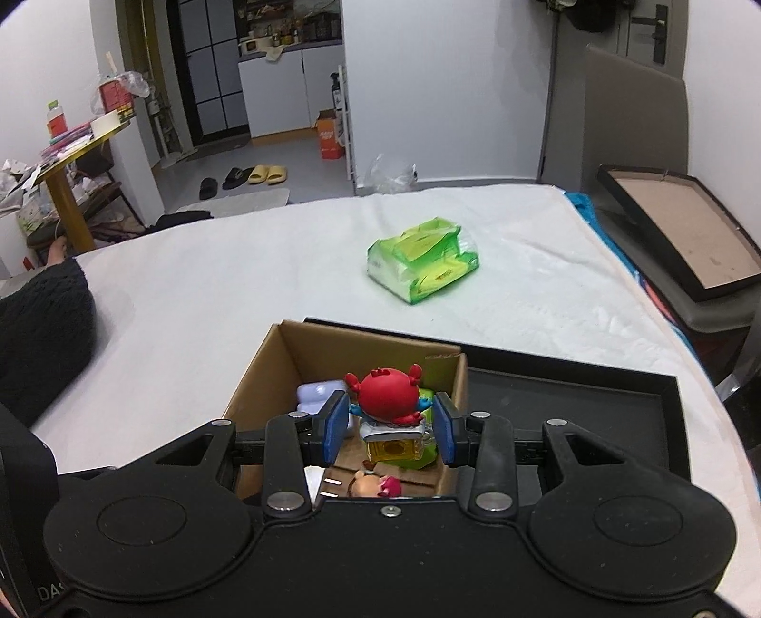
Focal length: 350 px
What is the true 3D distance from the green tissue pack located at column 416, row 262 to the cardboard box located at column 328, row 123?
179.1 cm
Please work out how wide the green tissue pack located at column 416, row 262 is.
8.5 cm
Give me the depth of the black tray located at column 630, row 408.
29.0 cm
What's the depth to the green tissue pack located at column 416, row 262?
43.2 cm
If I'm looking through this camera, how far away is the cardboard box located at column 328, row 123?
183.3 cm
